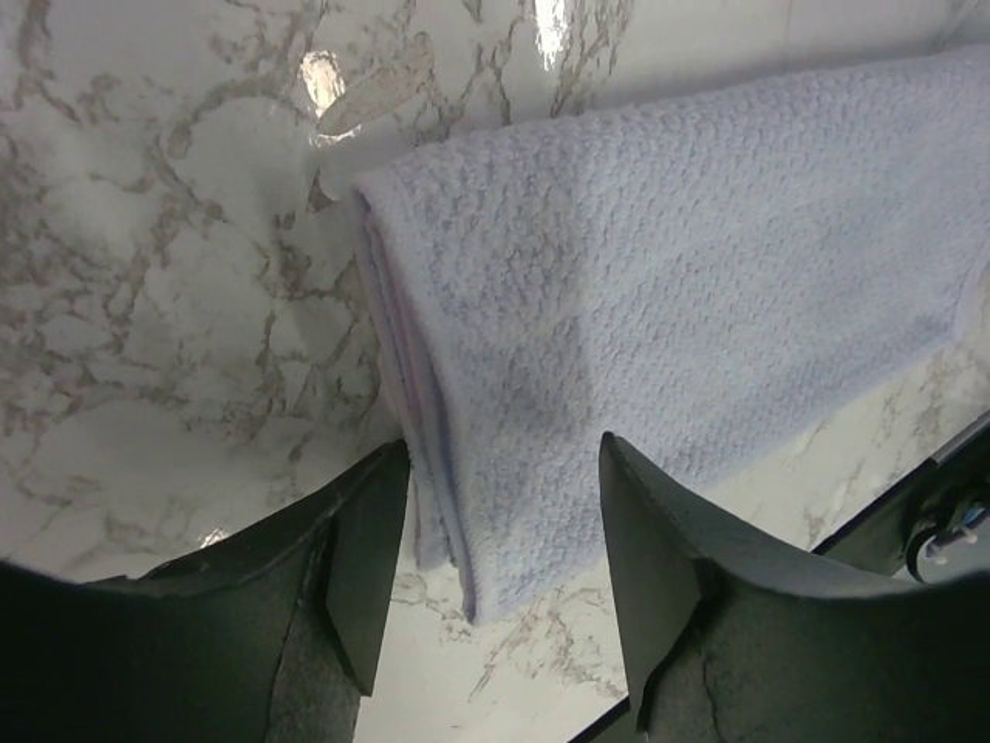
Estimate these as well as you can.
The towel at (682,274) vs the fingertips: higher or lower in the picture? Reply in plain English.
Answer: The towel at (682,274) is higher in the picture.
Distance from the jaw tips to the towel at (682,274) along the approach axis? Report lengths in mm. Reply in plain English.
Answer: In the pointing direction, the distance still to close between the jaws and the towel at (682,274) is 37 millimetres.
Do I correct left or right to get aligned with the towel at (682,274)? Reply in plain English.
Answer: The lateral correction needed for the towel at (682,274) is to the right.
